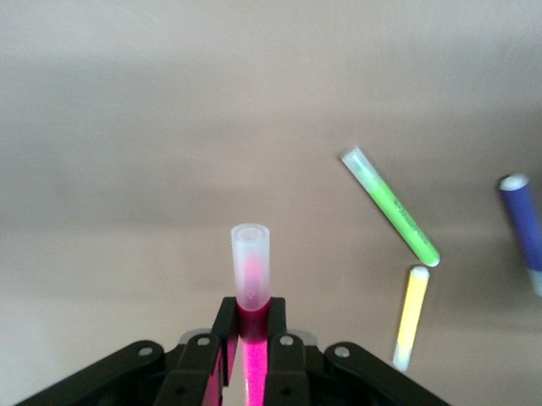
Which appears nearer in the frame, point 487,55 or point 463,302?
point 487,55

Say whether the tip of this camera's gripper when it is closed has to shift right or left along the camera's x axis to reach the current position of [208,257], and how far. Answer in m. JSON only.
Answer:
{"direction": "left", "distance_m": 0.055}

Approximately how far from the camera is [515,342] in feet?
1.17

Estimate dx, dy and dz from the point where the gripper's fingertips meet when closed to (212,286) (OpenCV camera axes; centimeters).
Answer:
(-5.5, 2.3, 18.7)

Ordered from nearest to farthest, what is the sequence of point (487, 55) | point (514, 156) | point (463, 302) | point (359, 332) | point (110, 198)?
point (487, 55), point (514, 156), point (110, 198), point (463, 302), point (359, 332)

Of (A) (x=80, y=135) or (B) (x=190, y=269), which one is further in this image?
(B) (x=190, y=269)

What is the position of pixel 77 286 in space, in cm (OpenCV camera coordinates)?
(-22.1, 9.0, 36.6)

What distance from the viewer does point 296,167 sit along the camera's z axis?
11.14 inches

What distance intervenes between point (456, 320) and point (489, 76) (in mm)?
246

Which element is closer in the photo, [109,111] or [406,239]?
[109,111]

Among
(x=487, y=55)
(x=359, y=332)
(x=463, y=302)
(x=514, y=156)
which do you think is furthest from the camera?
(x=359, y=332)

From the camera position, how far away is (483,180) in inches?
10.88

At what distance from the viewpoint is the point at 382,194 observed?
0.916 feet

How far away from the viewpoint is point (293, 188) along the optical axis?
11.50 inches

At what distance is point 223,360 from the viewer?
0.415 feet

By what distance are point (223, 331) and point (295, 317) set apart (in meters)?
0.25

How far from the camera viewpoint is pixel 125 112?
27.1 centimetres

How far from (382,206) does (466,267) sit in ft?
0.37

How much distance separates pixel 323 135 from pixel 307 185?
0.05m

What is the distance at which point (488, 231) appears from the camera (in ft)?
0.98

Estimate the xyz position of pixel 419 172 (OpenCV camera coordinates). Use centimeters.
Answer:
(12.4, -2.9, 27.7)

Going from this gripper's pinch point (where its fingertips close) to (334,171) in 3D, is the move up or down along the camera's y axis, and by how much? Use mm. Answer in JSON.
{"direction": "up", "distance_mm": 93}

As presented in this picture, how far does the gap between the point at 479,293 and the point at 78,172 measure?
40.8cm

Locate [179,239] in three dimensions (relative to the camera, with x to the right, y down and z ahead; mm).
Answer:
(-93, 33, 326)

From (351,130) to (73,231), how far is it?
11.38 inches

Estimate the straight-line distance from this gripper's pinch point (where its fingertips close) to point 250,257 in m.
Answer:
0.06

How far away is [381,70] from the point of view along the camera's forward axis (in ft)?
0.79
